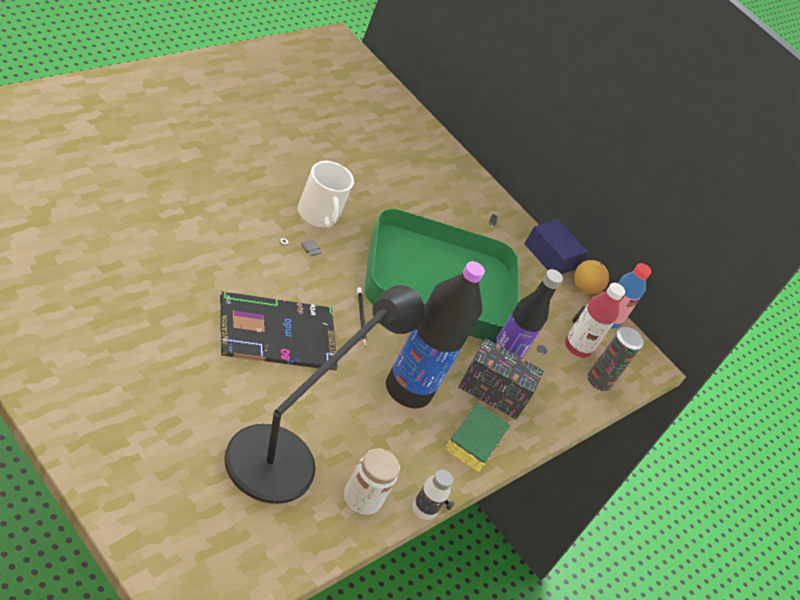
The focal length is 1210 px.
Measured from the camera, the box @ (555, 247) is 8 ft away.
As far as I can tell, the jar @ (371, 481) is 6 ft from the camera.
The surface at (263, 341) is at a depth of 7 ft.
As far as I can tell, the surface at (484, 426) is 7 ft from the camera.
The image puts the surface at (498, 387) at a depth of 7 ft.
